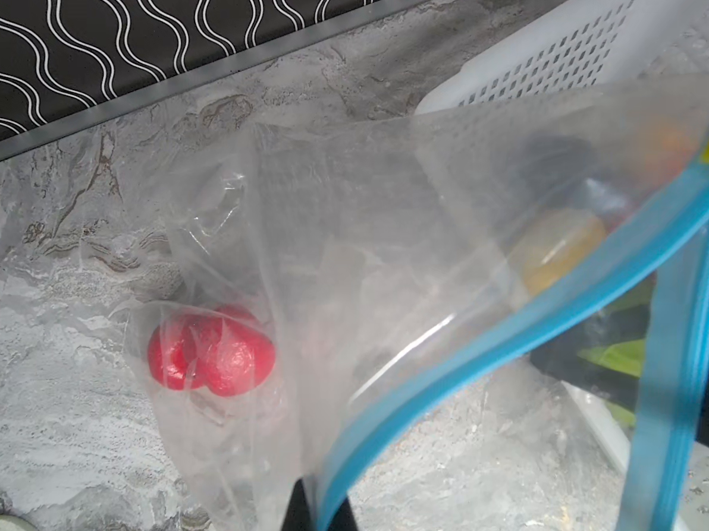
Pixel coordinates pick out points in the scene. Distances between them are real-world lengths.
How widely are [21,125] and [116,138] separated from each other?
123mm

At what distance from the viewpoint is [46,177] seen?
1.262 feet

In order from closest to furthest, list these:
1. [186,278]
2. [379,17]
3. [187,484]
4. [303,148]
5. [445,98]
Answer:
[445,98] → [187,484] → [186,278] → [303,148] → [379,17]

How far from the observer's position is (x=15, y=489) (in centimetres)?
31.9

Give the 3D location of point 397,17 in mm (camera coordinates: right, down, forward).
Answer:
(43, -244, 432)

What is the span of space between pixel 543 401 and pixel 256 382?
0.804 feet

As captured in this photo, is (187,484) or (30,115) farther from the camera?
(30,115)

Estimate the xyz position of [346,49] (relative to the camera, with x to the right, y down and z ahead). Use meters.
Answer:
(-0.010, -0.211, 0.423)

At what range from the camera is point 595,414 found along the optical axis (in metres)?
0.245

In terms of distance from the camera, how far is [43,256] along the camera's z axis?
14.40 inches

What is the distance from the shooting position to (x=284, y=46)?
0.438 m

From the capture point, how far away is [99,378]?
0.342 meters

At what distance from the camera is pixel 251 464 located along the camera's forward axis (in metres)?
0.329

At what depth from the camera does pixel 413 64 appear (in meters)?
0.419

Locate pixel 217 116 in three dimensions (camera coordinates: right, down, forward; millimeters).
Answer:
(-141, -142, 403)

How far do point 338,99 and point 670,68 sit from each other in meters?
0.284

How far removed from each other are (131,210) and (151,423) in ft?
0.624

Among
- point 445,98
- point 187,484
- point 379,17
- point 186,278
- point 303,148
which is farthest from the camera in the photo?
point 379,17

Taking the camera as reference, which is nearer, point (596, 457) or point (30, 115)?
point (596, 457)

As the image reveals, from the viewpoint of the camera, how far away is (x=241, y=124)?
402 millimetres

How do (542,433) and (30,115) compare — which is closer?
(542,433)

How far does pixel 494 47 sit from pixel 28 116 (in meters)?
0.462

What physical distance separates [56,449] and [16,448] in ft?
0.118
